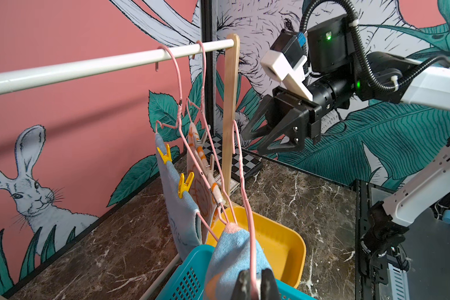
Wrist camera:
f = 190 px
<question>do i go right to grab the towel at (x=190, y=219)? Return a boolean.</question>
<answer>False</answer>
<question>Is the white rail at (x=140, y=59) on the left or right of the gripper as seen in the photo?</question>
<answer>Left.</answer>
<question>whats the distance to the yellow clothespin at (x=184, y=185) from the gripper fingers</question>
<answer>About 31.7 centimetres.</answer>
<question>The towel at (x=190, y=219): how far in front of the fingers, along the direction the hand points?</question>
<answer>About 24.9 centimetres.</answer>
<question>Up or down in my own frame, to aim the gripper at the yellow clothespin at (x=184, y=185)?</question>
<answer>Down.</answer>
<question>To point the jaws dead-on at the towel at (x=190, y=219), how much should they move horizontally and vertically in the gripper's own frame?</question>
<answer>Left 12.6 centimetres and down 18.1 centimetres.</answer>
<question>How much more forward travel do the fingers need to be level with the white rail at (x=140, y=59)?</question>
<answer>About 20.2 centimetres.</answer>
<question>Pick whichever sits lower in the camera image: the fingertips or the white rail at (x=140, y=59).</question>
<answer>The fingertips.</answer>
